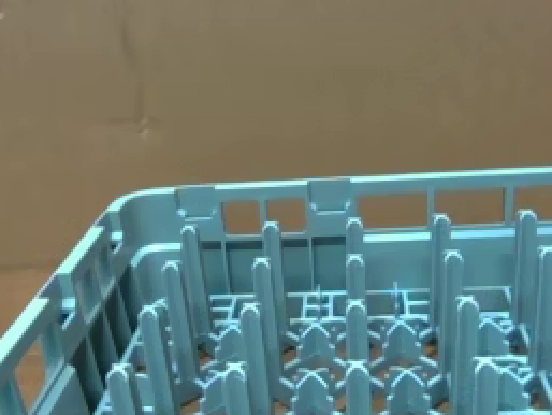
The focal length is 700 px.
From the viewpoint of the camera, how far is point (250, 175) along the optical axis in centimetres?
60.6

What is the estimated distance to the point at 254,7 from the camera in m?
0.557

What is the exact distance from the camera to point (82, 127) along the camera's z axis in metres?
0.598

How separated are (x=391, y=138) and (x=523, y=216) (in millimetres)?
167

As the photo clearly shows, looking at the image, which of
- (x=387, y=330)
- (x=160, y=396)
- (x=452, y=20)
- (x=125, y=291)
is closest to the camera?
(x=160, y=396)

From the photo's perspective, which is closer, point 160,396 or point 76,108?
point 160,396

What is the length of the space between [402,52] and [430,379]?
0.910ft

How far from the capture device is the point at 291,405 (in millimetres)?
396

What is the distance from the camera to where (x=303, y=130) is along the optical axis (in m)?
0.590

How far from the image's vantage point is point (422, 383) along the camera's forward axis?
1.242 feet

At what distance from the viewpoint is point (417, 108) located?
0.579 m

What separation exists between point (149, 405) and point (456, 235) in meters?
0.230

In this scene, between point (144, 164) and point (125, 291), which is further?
point (144, 164)

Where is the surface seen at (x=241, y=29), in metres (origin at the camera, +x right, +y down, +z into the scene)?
(-0.028, -0.140, 0.563)

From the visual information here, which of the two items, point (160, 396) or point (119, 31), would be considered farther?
point (119, 31)

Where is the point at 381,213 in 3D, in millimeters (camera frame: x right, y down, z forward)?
(78, 6, 520)

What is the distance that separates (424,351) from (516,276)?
0.252ft

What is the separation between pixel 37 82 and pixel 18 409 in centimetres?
34.9

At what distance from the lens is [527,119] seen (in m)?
0.578

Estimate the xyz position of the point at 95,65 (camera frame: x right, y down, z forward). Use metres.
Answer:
(-0.148, -0.115, 0.578)

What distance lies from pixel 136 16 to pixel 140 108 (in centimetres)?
7.4

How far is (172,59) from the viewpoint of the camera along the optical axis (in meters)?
0.573

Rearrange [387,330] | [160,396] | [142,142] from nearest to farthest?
[160,396] → [387,330] → [142,142]
